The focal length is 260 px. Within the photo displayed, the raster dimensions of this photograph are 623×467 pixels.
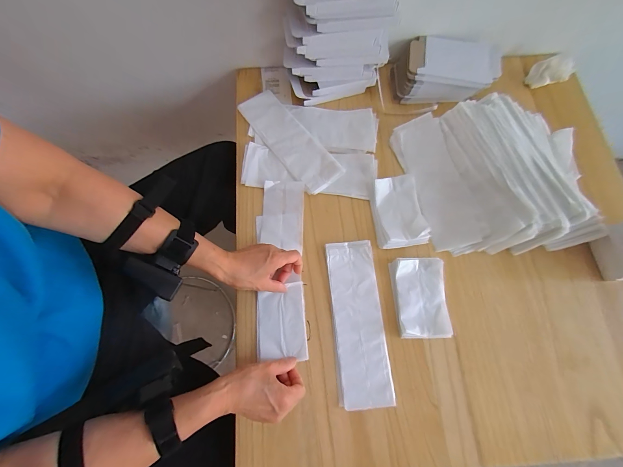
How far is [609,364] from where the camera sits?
1.373 feet

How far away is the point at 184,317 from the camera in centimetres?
88.8

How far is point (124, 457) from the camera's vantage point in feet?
0.85

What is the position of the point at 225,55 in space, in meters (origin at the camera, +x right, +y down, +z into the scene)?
(-0.187, -0.386, 0.575)

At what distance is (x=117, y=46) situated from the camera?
0.58m

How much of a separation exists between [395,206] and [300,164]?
0.20 meters

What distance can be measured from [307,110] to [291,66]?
86mm

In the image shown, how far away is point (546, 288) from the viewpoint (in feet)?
1.49

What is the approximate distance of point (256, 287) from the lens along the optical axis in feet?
1.29

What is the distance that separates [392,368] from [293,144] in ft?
1.43

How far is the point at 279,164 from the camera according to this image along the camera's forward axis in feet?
1.69

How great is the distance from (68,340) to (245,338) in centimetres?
22.1

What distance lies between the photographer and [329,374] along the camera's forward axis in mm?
412

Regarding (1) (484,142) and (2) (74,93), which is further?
(2) (74,93)

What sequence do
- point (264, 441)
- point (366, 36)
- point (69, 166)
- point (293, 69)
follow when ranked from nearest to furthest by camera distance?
point (69, 166) → point (264, 441) → point (366, 36) → point (293, 69)

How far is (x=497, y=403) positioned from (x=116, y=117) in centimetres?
104.7

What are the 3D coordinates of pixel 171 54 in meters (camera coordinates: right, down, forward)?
(-0.313, -0.402, 0.593)

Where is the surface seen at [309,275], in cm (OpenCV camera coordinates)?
(-0.4, 7.3, 46.2)

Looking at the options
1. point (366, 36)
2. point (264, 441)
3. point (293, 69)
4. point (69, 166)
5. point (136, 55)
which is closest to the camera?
point (69, 166)

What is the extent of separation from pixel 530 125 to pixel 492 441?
20.90 inches

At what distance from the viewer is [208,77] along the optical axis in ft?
2.07

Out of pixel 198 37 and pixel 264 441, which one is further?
pixel 198 37

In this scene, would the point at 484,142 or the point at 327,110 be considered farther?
the point at 327,110
